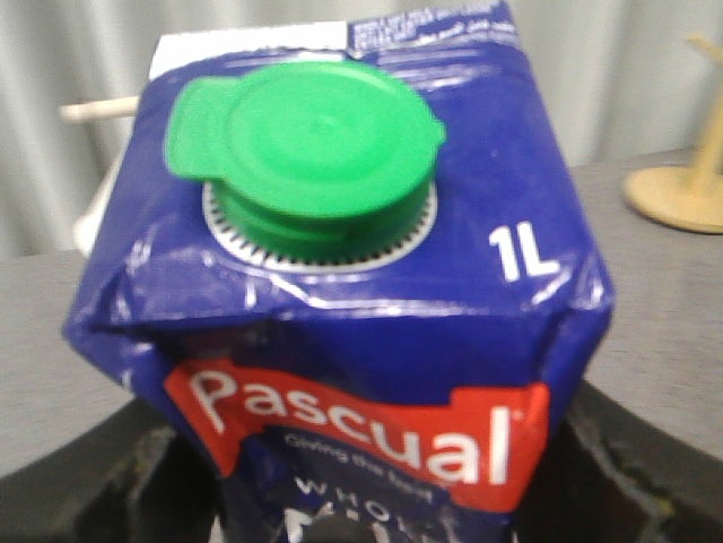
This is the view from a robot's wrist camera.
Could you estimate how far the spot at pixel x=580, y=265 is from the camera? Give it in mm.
~62 mm.
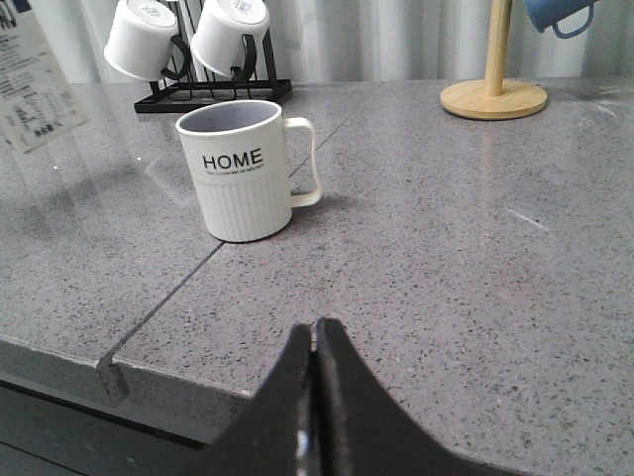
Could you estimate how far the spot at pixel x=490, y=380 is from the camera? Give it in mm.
~253 mm.
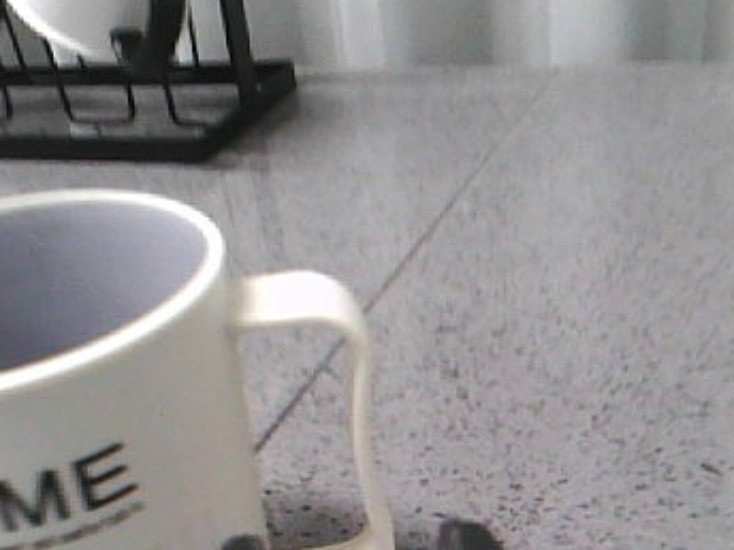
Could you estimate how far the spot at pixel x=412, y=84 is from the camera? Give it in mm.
~611 mm.
